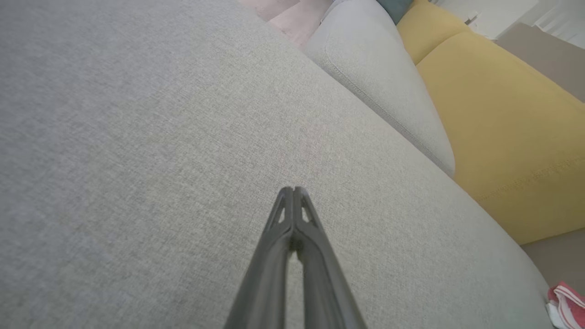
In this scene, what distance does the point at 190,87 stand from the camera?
0.173 meters

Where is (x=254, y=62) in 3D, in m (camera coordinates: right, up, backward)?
(-0.041, 0.121, -0.240)

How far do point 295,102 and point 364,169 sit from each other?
0.104m

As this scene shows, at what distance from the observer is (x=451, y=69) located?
1.030 meters

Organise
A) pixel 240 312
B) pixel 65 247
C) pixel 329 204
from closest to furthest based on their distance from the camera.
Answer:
1. pixel 240 312
2. pixel 65 247
3. pixel 329 204

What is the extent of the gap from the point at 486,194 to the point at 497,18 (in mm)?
1667

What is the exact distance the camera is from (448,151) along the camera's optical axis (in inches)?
25.65

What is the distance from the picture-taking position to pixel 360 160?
246mm

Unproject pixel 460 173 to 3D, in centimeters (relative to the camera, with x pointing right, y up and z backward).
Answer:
(53.4, 0.2, -69.6)

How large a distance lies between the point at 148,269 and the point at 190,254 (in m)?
0.020

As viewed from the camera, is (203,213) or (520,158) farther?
(520,158)

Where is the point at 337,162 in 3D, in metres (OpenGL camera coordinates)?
(0.045, 0.012, -0.221)

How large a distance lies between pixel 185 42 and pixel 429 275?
317mm

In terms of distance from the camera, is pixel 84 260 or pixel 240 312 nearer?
pixel 240 312

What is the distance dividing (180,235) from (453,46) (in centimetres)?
150.7

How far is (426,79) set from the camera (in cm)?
115.9

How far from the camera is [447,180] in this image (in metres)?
0.393

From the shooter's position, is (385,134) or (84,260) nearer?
(84,260)

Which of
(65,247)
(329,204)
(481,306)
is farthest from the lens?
(481,306)

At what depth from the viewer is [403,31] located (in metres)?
1.906

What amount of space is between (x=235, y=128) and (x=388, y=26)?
1.592m

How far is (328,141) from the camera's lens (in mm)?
233

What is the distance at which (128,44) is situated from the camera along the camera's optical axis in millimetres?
165
